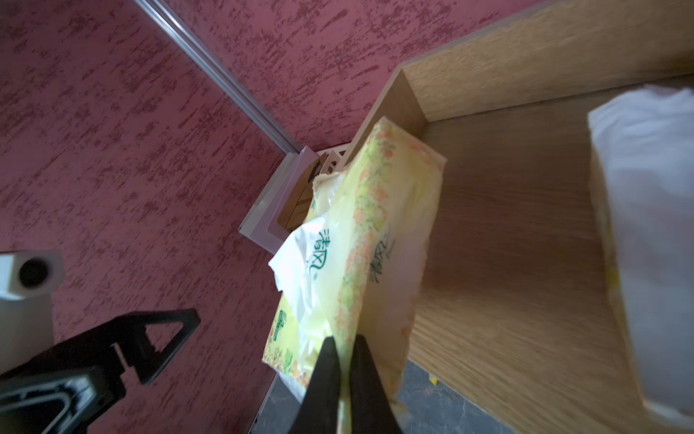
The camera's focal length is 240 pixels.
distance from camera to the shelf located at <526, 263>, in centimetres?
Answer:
17.3 cm
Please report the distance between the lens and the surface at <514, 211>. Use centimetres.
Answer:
19.7 cm
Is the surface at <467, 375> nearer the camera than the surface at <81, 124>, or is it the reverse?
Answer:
The surface at <467, 375>
